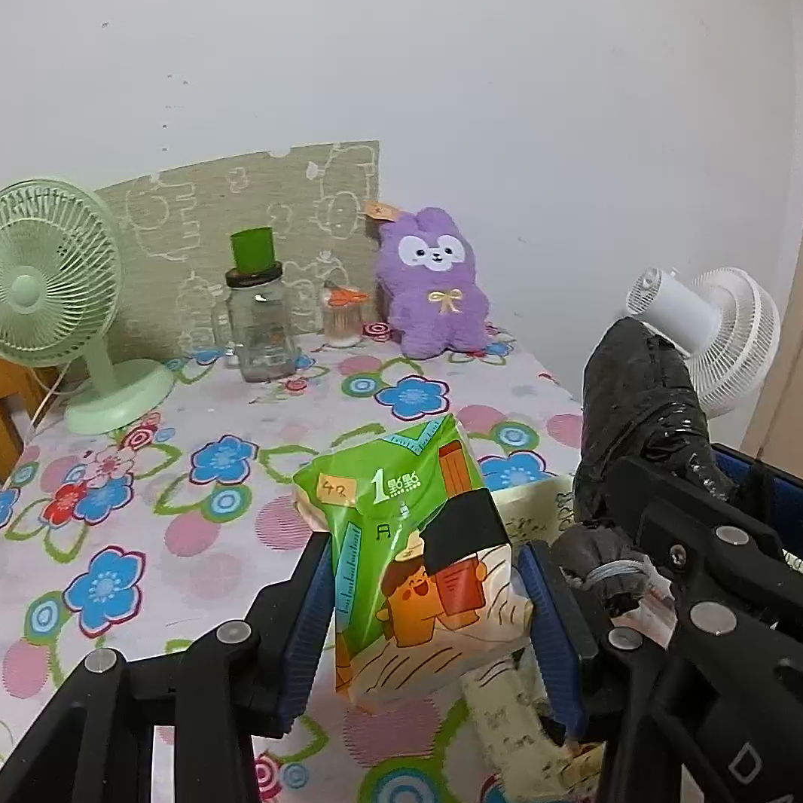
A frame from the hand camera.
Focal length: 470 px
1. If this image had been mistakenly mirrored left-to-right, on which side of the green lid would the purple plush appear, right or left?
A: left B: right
A
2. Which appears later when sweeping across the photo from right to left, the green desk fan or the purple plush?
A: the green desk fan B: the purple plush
A
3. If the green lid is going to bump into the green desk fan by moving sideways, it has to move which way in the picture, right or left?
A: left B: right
A
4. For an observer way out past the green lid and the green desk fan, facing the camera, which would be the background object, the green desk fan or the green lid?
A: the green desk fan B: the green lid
A
